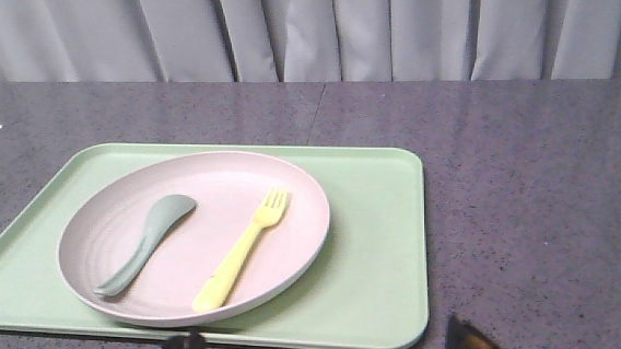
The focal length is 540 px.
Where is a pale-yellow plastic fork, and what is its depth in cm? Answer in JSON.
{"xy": [267, 216], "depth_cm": 48.8}
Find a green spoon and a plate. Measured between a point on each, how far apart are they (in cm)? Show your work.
Green spoon: at (170, 208), depth ≈ 48.8 cm
Plate: at (229, 183), depth ≈ 53.0 cm
Difference in the image plane ≈ 5.4 cm
Depth difference = 53.0 - 48.8 = 4.2 cm
Straight-line distance = √(difference in the image plane² + depth difference²) = √(5.4² + 4.2²) = 6.8 cm
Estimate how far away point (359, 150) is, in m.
0.56
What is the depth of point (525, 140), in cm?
58.1
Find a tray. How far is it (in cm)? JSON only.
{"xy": [356, 301], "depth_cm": 40.5}
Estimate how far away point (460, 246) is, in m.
0.45
